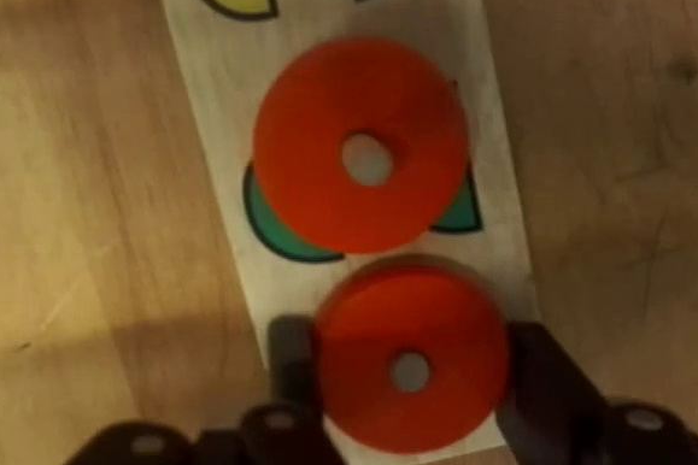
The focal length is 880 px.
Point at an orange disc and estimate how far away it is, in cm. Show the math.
Pixel: (361, 92)
Endpoints: (283, 222), (435, 70)
Apparent span = √((435 − 283)² + (222 − 70)²) = 215 px
Actual span ≈ 3.6 cm
Depth = focal length × actual span ÷ apparent span = 880 × 3.6 ÷ 215 = 14.7 cm
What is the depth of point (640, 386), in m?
0.185
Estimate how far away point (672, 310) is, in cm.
18.1
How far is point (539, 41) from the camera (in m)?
0.166
